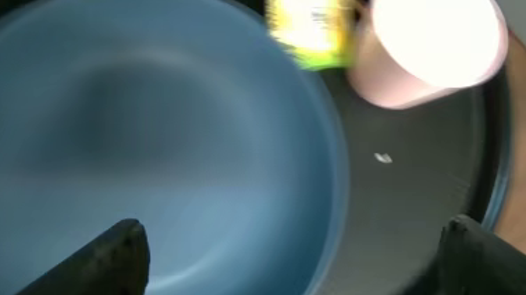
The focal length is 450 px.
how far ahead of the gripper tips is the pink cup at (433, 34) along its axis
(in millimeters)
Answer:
The pink cup at (433, 34) is 169 millimeters ahead.
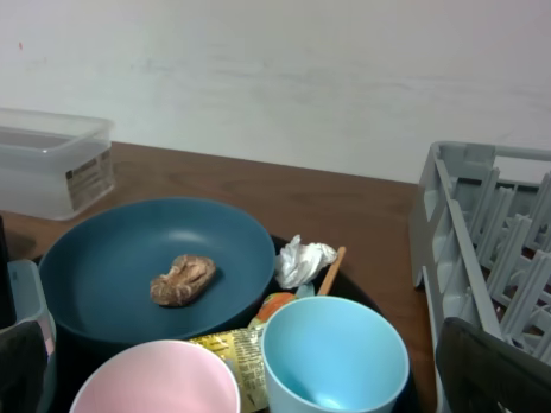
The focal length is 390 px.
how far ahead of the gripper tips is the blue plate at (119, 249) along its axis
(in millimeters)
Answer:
The blue plate at (119, 249) is 275 millimeters ahead.
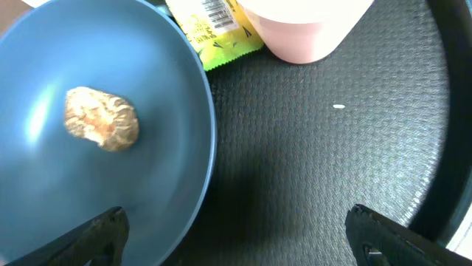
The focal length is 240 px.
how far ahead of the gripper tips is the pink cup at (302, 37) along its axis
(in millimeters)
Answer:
The pink cup at (302, 37) is 50 millimeters ahead.
